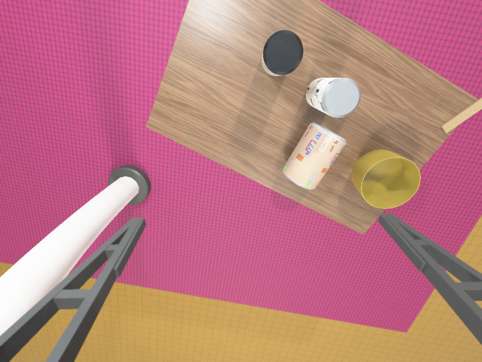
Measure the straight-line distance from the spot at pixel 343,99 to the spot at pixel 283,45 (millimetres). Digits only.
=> 109
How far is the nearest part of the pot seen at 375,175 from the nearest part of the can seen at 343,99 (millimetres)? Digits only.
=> 129
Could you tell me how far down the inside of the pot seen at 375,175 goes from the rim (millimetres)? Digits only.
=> 56
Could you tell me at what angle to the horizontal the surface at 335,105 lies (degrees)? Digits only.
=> 0
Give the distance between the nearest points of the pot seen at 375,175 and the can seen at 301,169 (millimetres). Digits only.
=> 59
